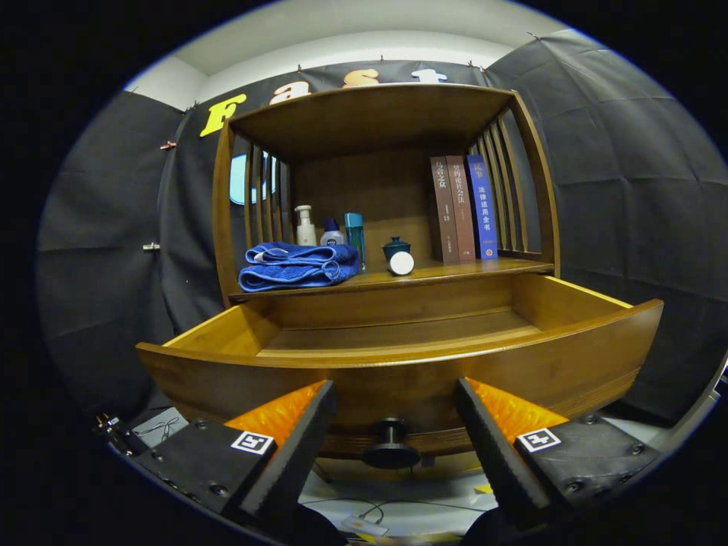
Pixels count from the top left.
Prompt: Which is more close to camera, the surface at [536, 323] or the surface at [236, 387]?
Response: The surface at [236, 387].

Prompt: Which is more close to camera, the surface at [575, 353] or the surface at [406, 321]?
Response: The surface at [575, 353].

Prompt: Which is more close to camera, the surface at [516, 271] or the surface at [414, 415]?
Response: The surface at [414, 415].

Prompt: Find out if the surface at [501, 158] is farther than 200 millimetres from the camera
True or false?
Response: True.

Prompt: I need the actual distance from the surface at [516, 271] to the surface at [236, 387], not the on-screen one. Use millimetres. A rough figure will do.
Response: 375 millimetres.

